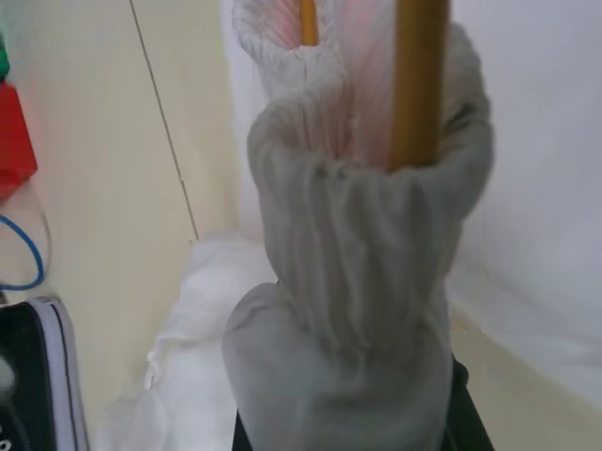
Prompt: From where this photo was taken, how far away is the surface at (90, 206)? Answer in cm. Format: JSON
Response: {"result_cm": 33.5}

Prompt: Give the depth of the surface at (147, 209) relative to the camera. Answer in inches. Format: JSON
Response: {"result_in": 10.8}

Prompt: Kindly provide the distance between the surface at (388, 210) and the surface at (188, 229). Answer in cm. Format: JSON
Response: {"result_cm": 17.5}

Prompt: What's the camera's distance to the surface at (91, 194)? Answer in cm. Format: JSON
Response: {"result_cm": 33.3}

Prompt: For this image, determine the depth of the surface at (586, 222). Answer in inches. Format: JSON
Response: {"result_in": 5.1}

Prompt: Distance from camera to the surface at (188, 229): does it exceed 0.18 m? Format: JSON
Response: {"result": true}

